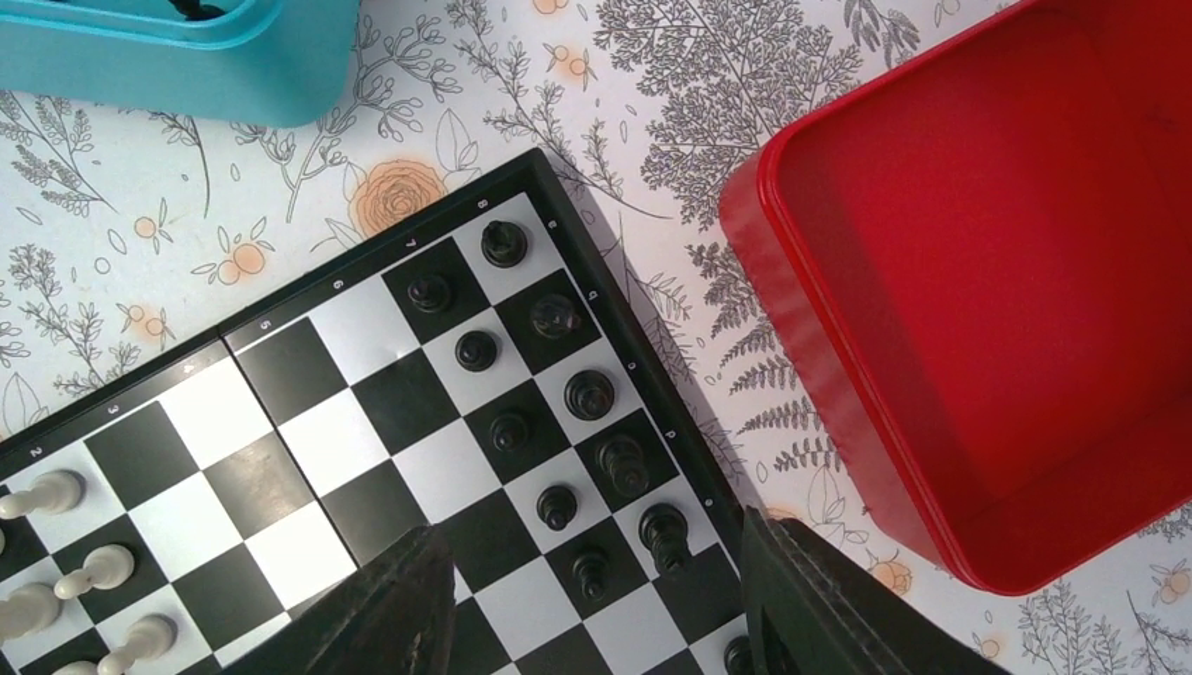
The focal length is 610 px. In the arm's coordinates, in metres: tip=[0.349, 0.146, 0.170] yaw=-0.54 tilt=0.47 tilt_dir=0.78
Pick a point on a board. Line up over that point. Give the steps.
Board: pixel (308, 435)
Going straight down, the gripper lands at: (571, 433)
Offset right in the image ≈ -0.101 m
Offset up in the image ≈ 0.001 m
Image right, in the arm's axes = (cos(yaw), sin(yaw)) = (cos(-0.54), sin(-0.54)) = (0.858, -0.514)
Image up, in the arm's axes = (-sin(yaw), cos(yaw)) = (0.514, 0.858)
Move = offset right · image right + offset up · image up = -0.101 · (0.858, -0.514) + 0.001 · (0.514, 0.858) = (-0.086, 0.053) m
Goal = tip + move = (0.349, 0.146) + (-0.086, 0.053) = (0.263, 0.199) m
Length of the move = √((-0.086)² + 0.053²) = 0.101 m
Already lined up (within 0.02 m)? 0.101 ≥ 0.02, so no
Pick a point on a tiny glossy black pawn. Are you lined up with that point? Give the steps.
Tiny glossy black pawn: pixel (589, 397)
Going straight down, the gripper lands at: (571, 433)
Offset right in the image ≈ 0.006 m
Offset up in the image ≈ 0.015 m
Image right, in the arm's axes = (cos(yaw), sin(yaw)) = (cos(-0.54), sin(-0.54)) = (0.858, -0.514)
Image up, in the arm's axes = (-sin(yaw), cos(yaw)) = (0.514, 0.858)
Move = offset right · image right + offset up · image up = 0.006 · (0.858, -0.514) + 0.015 · (0.514, 0.858) = (0.013, 0.010) m
Goal = tip + move = (0.349, 0.146) + (0.013, 0.010) = (0.362, 0.156) m
Length of the move = √(0.013² + 0.010²) = 0.016 m
Lined up (within 0.02 m)? 0.016 < 0.02, so yes
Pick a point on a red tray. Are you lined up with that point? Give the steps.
Red tray: pixel (957, 221)
Going straight down, the gripper lands at: (571, 433)
Offset right in the image ≈ 0.169 m
Offset up in the image ≈ 0.086 m
Image right, in the arm's axes = (cos(yaw), sin(yaw)) = (cos(-0.54), sin(-0.54)) = (0.858, -0.514)
Image up, in the arm's axes = (-sin(yaw), cos(yaw)) = (0.514, 0.858)
Move = offset right · image right + offset up · image up = 0.169 · (0.858, -0.514) + 0.086 · (0.514, 0.858) = (0.189, -0.013) m
Goal = tip + move = (0.349, 0.146) + (0.189, -0.013) = (0.538, 0.133) m
Length of the move = √(0.189² + (-0.013)²) = 0.189 m
Lined up (within 0.02 m)? 0.189 ≥ 0.02, so no
